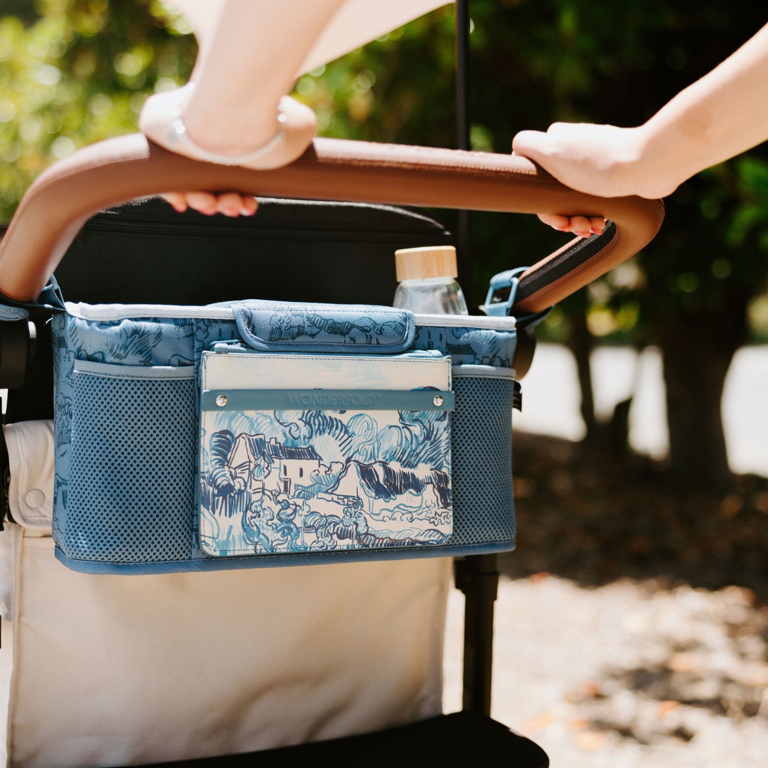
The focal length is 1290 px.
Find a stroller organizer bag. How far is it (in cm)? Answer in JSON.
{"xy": [279, 435], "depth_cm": 94.7}
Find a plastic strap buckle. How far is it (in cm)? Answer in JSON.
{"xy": [502, 293], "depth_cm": 113.0}
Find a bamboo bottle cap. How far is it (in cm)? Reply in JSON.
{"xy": [425, 262], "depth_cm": 106.9}
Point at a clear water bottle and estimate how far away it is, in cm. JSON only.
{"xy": [428, 281], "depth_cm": 109.1}
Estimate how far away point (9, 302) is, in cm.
92.4
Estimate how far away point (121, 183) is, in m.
0.81
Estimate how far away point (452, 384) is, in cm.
101.1
